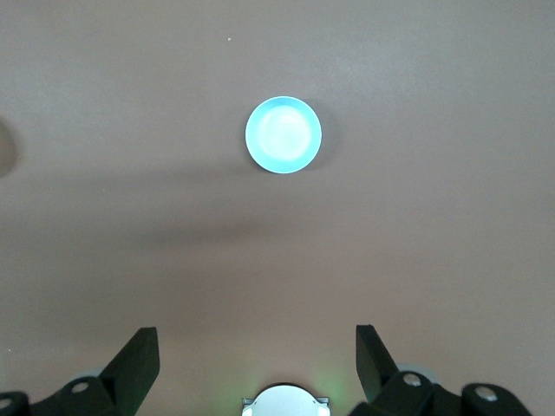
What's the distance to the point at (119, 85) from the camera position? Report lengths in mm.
560 mm
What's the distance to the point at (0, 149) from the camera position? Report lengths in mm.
600 mm
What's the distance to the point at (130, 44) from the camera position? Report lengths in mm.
541 mm
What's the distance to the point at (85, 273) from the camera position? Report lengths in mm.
663 mm
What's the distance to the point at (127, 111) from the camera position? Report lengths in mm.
571 mm
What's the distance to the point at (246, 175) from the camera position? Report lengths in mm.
593 mm
